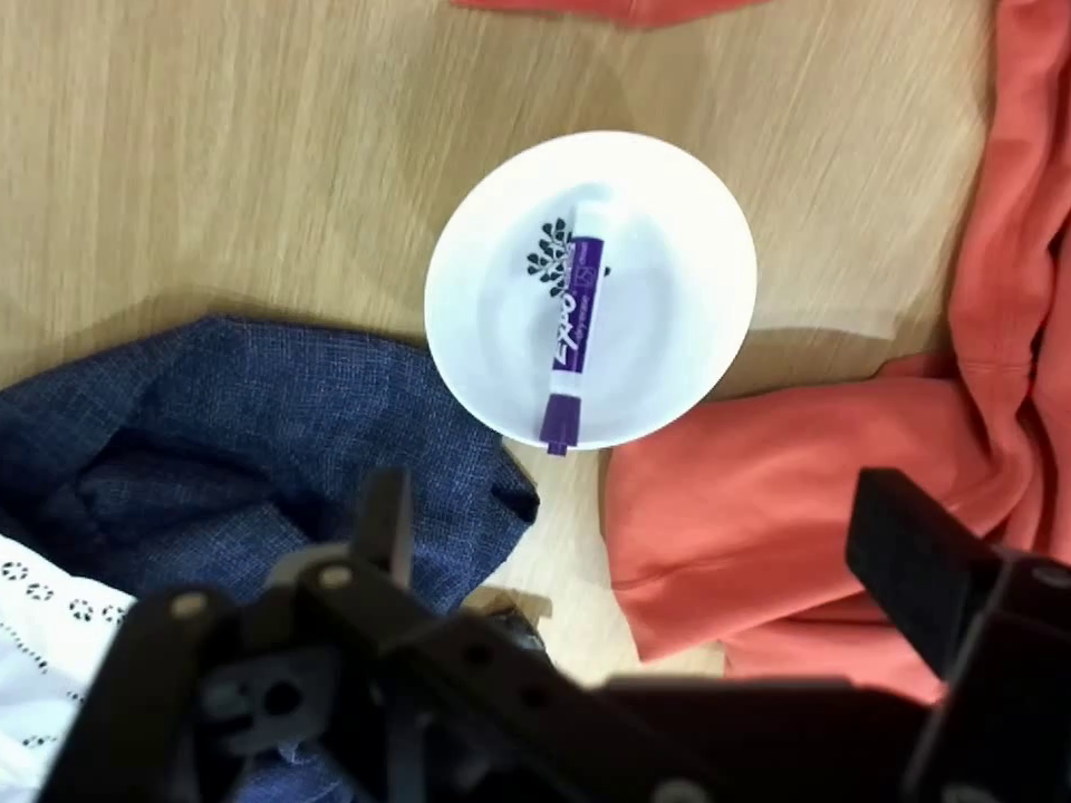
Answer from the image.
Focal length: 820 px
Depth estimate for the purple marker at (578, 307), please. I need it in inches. 14.4in.
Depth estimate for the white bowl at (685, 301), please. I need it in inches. 15.5in.
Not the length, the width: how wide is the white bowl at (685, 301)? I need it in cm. 14.5cm.
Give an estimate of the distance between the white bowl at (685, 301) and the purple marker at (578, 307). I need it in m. 0.061m.
